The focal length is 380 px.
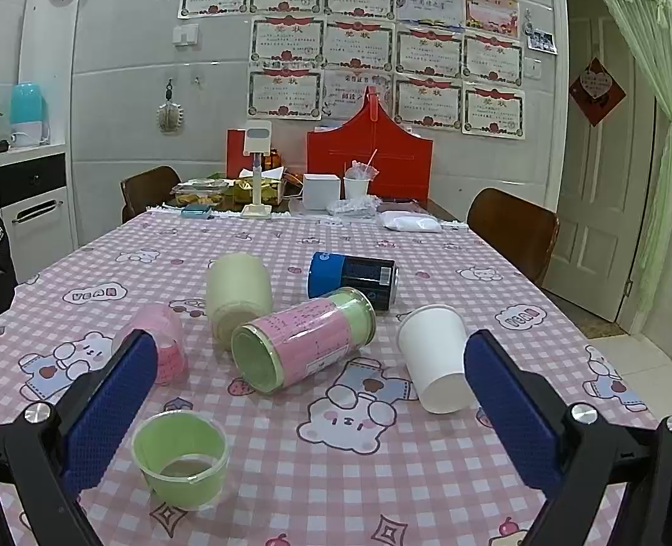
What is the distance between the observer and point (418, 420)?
31.7 centimetres

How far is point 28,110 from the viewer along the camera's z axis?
43.51 inches

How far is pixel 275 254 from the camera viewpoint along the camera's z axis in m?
0.680

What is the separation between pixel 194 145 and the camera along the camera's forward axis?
4.432 ft

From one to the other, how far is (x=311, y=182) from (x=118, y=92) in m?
0.976

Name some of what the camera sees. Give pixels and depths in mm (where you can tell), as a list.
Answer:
- pink-and-green cup (305,350): 330 mm
- table (435,505): 229 mm
- small green cup (182,458): 249 mm
- blue cup (353,278)
- white paper cup (435,368): 311 mm

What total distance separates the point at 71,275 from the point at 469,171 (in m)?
1.379

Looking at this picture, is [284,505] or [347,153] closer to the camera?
[284,505]

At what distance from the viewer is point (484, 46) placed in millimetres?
1229

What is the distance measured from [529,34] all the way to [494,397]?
5.475ft

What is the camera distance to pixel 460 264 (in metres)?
0.688

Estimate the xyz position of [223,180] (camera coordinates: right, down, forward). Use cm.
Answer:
(-33.7, -27.3, 108.9)

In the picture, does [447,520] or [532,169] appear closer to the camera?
[447,520]

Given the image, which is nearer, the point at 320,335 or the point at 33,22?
the point at 320,335

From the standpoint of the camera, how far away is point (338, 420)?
0.314m

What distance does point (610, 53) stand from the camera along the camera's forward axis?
1566 mm

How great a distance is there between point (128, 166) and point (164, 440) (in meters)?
1.455

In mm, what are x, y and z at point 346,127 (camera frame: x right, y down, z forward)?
(38, -459, 1151)
